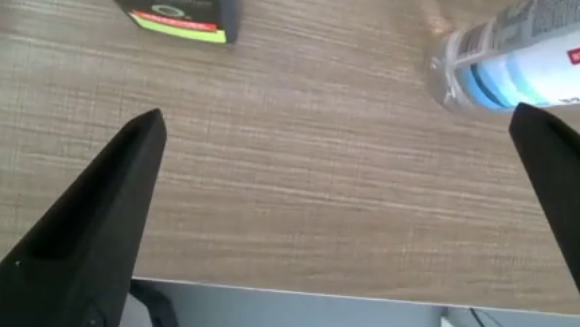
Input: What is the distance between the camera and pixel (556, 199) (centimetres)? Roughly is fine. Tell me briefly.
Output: Looking through the camera, pixel (556, 199) is about 10 centimetres away.
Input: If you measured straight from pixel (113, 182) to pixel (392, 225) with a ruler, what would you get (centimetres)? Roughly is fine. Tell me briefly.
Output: The distance separating pixel (113, 182) and pixel (392, 225) is roughly 23 centimetres.
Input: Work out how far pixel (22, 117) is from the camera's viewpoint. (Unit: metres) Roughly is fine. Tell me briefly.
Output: Measured from the camera, pixel (22, 117) is 0.26 metres away.
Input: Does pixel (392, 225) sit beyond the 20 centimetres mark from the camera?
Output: Yep.
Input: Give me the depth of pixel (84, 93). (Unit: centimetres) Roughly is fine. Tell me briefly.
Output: Pixel (84, 93) is at a depth of 27 centimetres.
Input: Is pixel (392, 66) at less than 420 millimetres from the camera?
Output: Yep.
